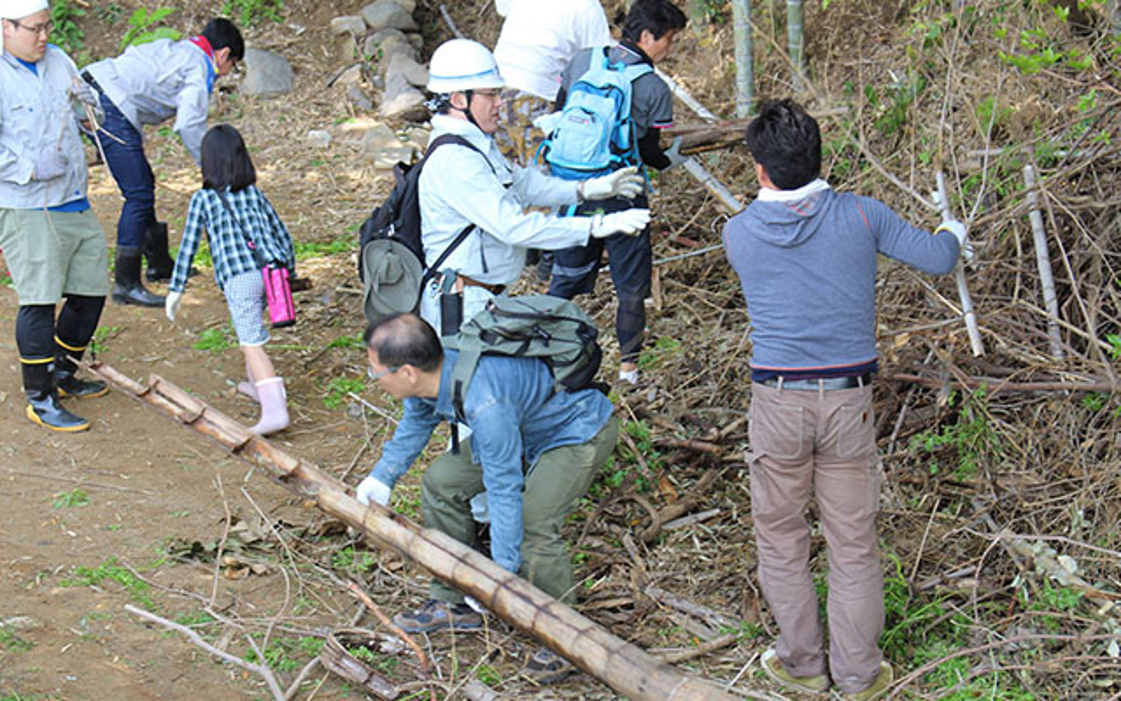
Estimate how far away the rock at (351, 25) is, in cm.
1208.6
